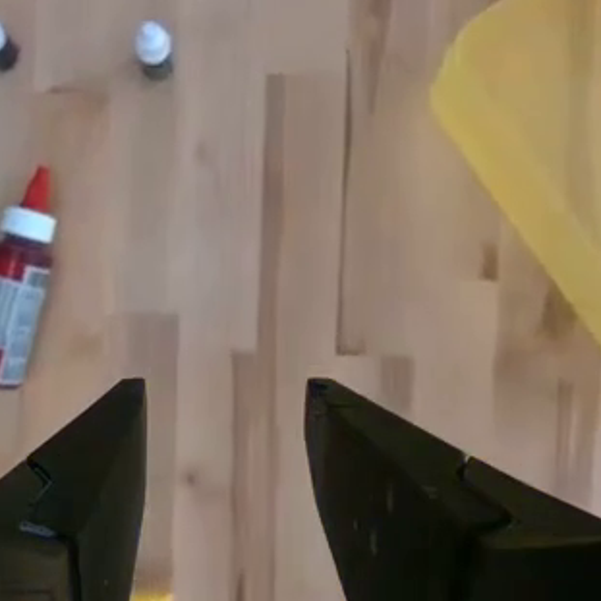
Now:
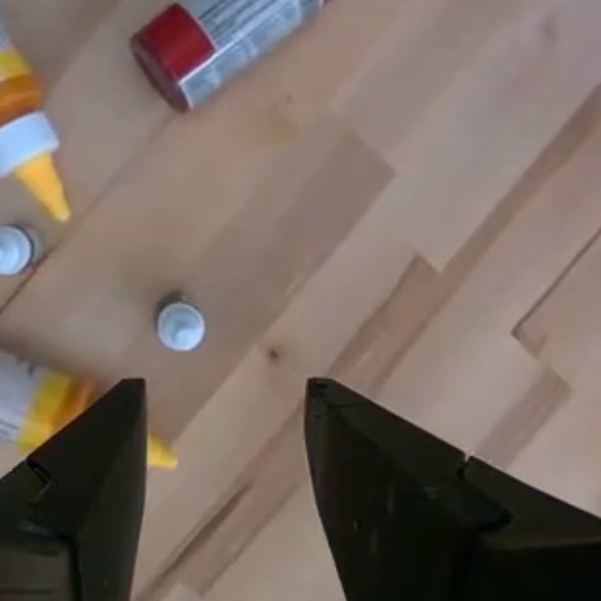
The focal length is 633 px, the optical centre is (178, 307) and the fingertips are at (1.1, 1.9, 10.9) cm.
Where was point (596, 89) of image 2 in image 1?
[264, 166]
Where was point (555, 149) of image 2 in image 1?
[269, 221]
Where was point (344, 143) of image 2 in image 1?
[133, 322]
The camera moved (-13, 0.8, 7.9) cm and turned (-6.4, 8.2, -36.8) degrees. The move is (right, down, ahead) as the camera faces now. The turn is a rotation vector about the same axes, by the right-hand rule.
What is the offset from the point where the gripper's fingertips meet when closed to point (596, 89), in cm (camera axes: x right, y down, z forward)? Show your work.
In image 1: (264, 166)
Lens distortion: small
Without the rotation = (264, 166) rotated by (6.4, -8.2, 36.8) degrees = (270, 151)
Parallax in x = 270 - 596 = -326 px
Pixels from centre = 270 - 178 = 92 px
Depth = (focal length * move right - pixels from centre * move ahead) / parallax = (633 * (-13) - 92 * 7.9) / (-326) = (-8229 - 726.8) / (-326) = -8955.8 / (-326) = 27.5 cm
Right of the camera ≈ 18.4 cm
Down from the camera ≈ -9.6 cm
Offset = (right, down, depth) - fingertips = (18.4, -9.6, 27.5) - (1.1, 1.9, 10.9) = (17.3, -11.5, 16.6) cm
Would the fingertips close on that exact spot? no
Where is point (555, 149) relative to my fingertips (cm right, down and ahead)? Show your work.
In image 1: (269, 221)
Lens distortion: small
Without the rotation = (269, 221) rotated by (6.4, -8.2, 36.8) degrees = (240, 199)
Parallax in x = 240 - 555 = -315 px
Pixels from centre = 240 - 178 = 62 px
Depth = (focal length * move right - pixels from centre * move ahead) / parallax = (633 * (-13) - 62 * 7.9) / (-315) = (-8229 - 489.8) / (-315) = -8718.8 / (-315) = 27.7 cm
Right of the camera ≈ 16.7 cm
Down from the camera ≈ -7.0 cm
Offset = (right, down, depth) - fingertips = (16.7, -7.0, 27.7) - (1.1, 1.9, 10.9) = (15.6, -8.9, 16.8) cm
Would the fingertips close on that exact spot? no
